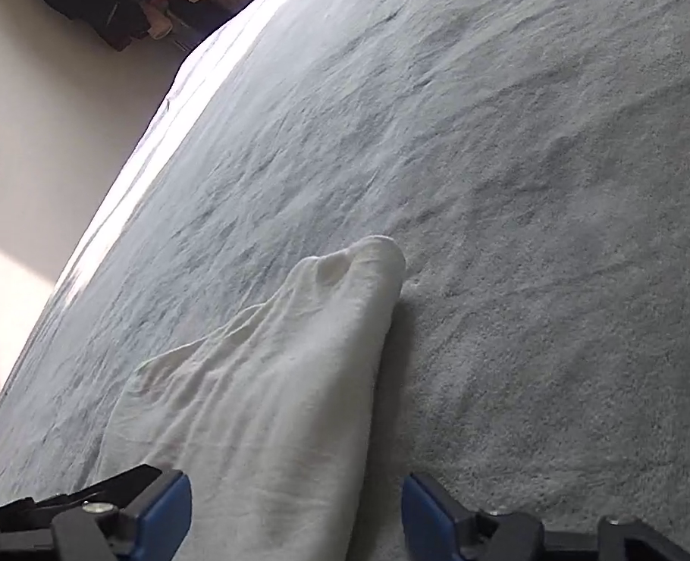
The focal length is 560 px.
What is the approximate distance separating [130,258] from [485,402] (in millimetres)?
601

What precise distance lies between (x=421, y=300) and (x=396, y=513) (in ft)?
0.257

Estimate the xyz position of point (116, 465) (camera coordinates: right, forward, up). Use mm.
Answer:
(-116, 259, -93)

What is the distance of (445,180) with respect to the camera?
0.236 metres

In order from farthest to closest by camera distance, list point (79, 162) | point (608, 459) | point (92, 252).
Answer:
point (79, 162), point (92, 252), point (608, 459)

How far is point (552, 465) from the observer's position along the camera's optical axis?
124 millimetres

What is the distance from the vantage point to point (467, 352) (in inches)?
6.55

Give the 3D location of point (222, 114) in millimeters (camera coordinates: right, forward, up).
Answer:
(-162, 734, 229)

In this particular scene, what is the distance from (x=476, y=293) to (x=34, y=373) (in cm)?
85.6

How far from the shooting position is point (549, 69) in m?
0.225

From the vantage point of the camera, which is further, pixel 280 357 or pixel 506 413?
pixel 280 357

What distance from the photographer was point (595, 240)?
0.153 meters

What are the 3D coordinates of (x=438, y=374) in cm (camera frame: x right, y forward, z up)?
(2.9, 17.1, -2.9)

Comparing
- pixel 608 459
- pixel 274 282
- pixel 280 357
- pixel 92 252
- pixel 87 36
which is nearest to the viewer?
pixel 608 459

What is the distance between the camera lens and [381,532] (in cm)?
15.0

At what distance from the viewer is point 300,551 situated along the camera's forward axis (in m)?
0.148

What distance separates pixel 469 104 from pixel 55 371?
642 millimetres

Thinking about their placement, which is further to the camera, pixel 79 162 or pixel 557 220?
pixel 79 162

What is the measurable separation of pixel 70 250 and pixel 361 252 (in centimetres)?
197.6

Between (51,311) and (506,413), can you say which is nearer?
(506,413)

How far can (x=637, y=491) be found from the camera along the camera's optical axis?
104 mm

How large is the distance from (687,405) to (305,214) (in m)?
0.249

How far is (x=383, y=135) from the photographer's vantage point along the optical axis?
0.312 meters
